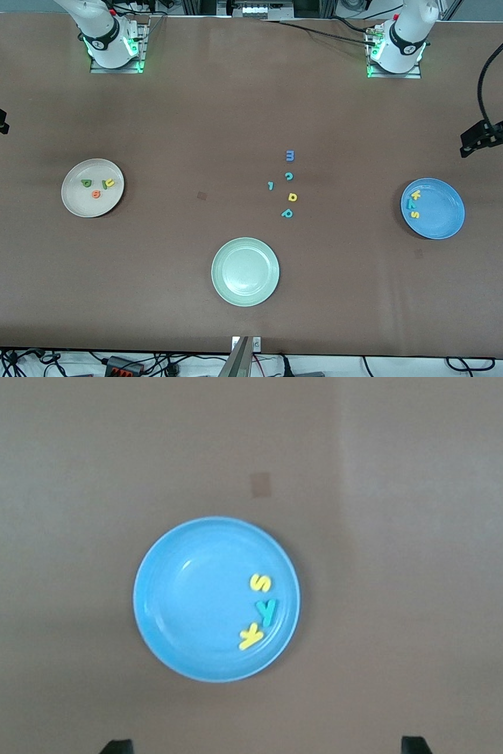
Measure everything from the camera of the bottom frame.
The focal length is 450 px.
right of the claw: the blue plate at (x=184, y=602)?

no

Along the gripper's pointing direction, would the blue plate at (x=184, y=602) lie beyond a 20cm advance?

yes

